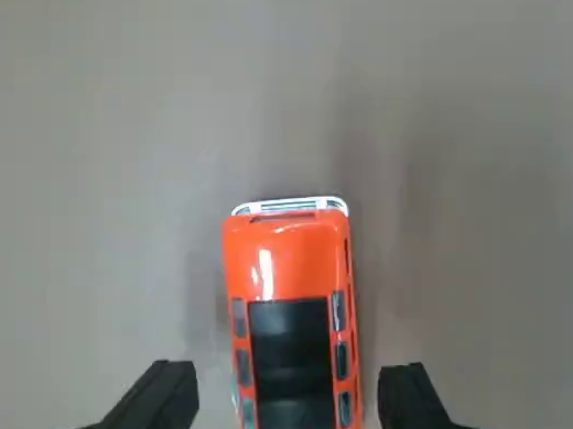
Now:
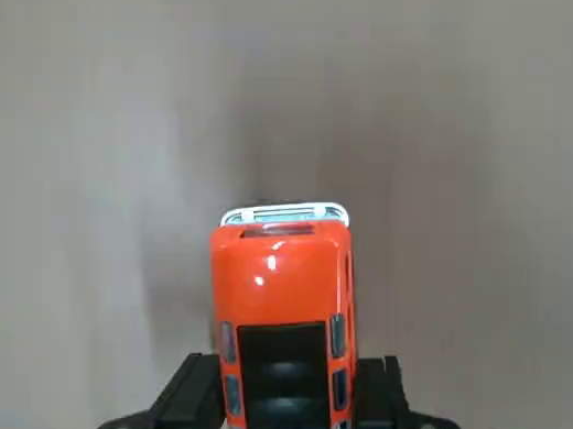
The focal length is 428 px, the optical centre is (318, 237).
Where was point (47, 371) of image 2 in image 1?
out of view
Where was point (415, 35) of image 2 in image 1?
[401, 290]
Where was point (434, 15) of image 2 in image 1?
[419, 274]
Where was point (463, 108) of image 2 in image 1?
[440, 354]
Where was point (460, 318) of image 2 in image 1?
out of view
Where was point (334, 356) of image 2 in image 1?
moved
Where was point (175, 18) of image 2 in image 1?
[195, 267]
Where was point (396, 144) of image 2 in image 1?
[375, 381]
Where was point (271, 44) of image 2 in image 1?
hidden
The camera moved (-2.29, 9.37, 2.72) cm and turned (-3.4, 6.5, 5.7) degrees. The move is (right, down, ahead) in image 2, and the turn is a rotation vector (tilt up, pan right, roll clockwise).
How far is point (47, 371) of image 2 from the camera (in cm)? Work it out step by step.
In image 1: out of view, so can't triangulate
Depth ≈ 17.6 cm
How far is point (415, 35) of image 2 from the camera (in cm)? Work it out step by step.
In image 1: (401, 290)
Lens distortion: small
Without the rotation = (401, 290) rotated by (3.4, -6.5, -5.7) degrees = (355, 258)
Parallax in y = 258 - 35 = 223 px
Pixels from centre = 258 - 237 = 21 px
Depth = (focal length * move down - pixels from centre * move ahead) / parallax = (428 * 9.37 - 21 * 2.72) / 223 = (4010.36 - 57.12) / 223 = 3953.24 / 223 = 17.7 cm
